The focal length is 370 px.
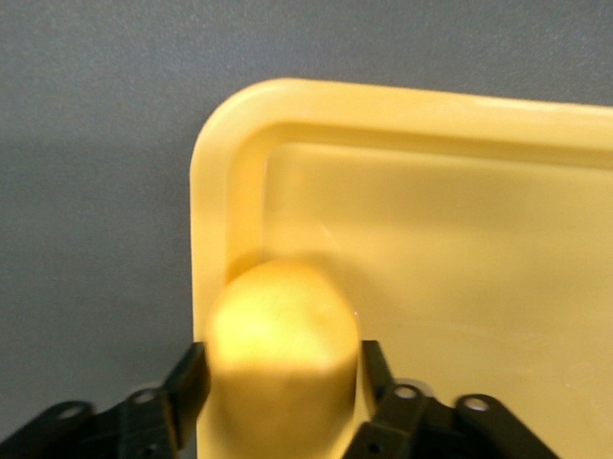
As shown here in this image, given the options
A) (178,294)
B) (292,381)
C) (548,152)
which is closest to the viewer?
(292,381)

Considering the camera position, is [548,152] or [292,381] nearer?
[292,381]

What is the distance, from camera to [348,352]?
135 millimetres

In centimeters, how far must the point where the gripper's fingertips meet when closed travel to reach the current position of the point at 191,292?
6.1

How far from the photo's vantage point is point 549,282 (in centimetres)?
17.3

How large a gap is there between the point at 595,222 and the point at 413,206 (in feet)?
0.269

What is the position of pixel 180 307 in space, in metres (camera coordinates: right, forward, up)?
(-0.064, 0.184, -0.037)

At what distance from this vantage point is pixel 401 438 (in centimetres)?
8.9

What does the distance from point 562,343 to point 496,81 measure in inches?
5.19

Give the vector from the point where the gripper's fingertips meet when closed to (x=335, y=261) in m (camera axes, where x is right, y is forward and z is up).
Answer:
(0.022, 0.006, 0.049)

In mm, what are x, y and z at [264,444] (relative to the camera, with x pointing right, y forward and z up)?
(-16, 129, -74)

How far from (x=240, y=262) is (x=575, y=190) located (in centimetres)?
14.7

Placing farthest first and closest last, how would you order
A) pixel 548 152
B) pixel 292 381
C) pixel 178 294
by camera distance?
pixel 178 294, pixel 548 152, pixel 292 381

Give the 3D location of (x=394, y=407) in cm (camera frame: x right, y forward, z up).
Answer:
(2.4, 10.5, -5.0)

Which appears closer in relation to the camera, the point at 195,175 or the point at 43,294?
the point at 195,175

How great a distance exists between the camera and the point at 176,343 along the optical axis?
0.191 metres

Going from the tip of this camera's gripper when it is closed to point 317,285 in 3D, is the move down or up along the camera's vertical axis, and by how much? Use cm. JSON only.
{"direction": "up", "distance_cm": 4.2}

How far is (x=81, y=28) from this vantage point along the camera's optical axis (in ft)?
0.475

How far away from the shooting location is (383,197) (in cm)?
16.1

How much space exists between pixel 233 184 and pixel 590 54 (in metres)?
0.149

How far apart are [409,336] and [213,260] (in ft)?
0.337

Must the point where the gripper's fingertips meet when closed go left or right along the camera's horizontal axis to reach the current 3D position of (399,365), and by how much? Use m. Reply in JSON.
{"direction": "right", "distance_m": 0.056}

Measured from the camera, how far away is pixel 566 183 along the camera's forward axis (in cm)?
15.8

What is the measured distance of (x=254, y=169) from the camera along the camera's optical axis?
150 millimetres

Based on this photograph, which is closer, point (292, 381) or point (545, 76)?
point (292, 381)

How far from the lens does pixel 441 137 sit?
141 millimetres

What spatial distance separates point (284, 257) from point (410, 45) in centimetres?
10.2
